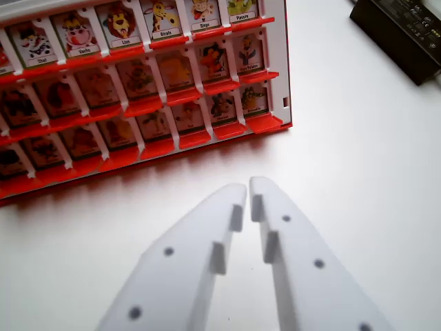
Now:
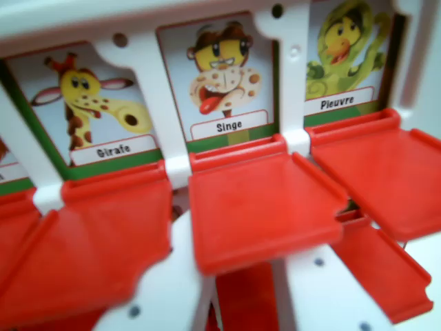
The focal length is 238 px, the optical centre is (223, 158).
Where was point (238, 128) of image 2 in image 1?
[208, 26]
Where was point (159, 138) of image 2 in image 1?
[181, 25]
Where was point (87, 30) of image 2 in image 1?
out of view
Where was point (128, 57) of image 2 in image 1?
out of view
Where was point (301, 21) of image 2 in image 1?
out of view
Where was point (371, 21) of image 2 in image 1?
out of view
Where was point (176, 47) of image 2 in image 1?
out of view
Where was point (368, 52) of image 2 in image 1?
out of view
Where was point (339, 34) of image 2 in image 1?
out of view
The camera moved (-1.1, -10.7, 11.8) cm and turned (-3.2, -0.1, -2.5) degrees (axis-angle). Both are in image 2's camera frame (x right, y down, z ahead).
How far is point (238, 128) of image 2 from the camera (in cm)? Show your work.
Match in image 1: (208, 26)
Lens distortion: small
Without the rotation = (208, 26) rotated by (3.2, 0.1, 2.5) degrees = (214, 8)
Shift in y = 8 - 128 = -120 px
Pixels from centre = 8 - 158 = -150 px
Depth = (focal length × move down - pixels from centre × move ahead) / shift = (238 × (-10.7) - (-150) × 11.8) / (-120) = (-2546.6 - (-1770)) / (-120) = -776.6 / (-120) = 6.5 cm
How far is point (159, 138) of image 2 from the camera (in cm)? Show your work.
Match in image 1: (181, 25)
Lens distortion: small
Without the rotation = (181, 25) rotated by (3.2, 0.1, 2.5) degrees = (186, 5)
Shift in y = 5 - 138 = -133 px
Pixels from centre = 5 - 158 = -153 px
Depth = (focal length × move down - pixels from centre × move ahead) / shift = (238 × (-10.7) - (-153) × 11.8) / (-133) = (-2546.6 - (-1805.4)) / (-133) = -741.2 / (-133) = 5.6 cm
